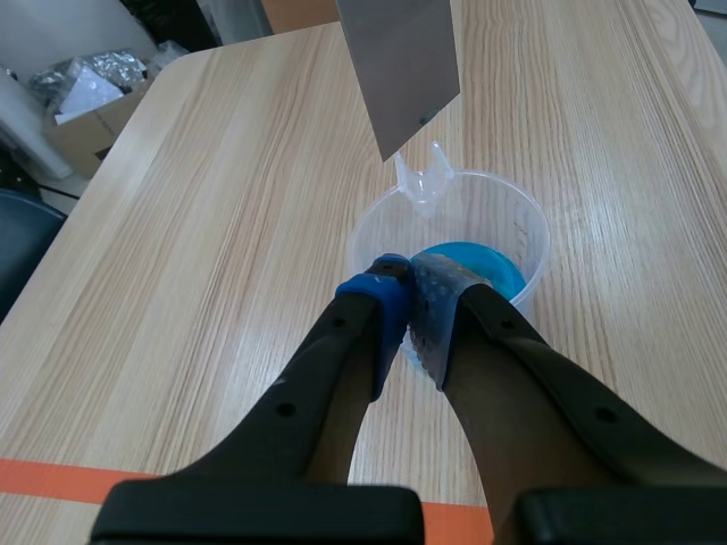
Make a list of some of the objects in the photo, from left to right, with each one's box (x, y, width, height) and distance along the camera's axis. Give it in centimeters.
- dark blue chair: [0, 188, 66, 134]; 44.1 cm
- clear plastic bag: [27, 49, 120, 58]; 193.7 cm
- cardboard box: [43, 79, 108, 99]; 185.0 cm
- clear plastic bag: [149, 40, 40, 37]; 213.5 cm
- clear plastic cup: [348, 143, 202, 174]; 24.8 cm
- blue round object: [423, 242, 103, 58]; 26.8 cm

